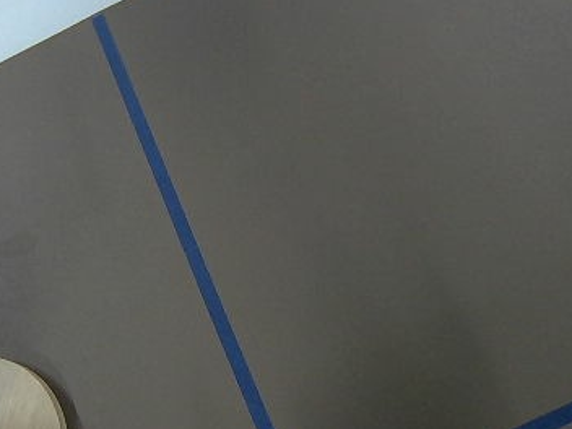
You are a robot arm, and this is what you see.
(1) Does the spot at [88, 30] lie beyond 1400 millimetres of the camera? Return a boolean.
Solution: False
(2) Find the distance between the spot at [512, 220] and the camera.
Solution: The spot at [512, 220] has a depth from the camera of 473 millimetres.
(3) From this vantage point, how far off is the spot at [268, 130]?
Solution: The spot at [268, 130] has a depth from the camera of 526 millimetres.
(4) Guess how far the spot at [137, 244] is from the lens.
Solution: The spot at [137, 244] sits 517 millimetres from the camera.
(5) how far the spot at [7, 260] from the spot at [512, 220]
Solution: The spot at [7, 260] and the spot at [512, 220] are 345 millimetres apart.
(6) Find the depth of the spot at [205, 254].
Solution: The photo places the spot at [205, 254] at a depth of 505 millimetres.
(7) depth of the spot at [7, 260]
Solution: The camera sees the spot at [7, 260] at a depth of 532 millimetres.
(8) Depth reading at the spot at [524, 62]?
Solution: The spot at [524, 62] sits 505 millimetres from the camera.
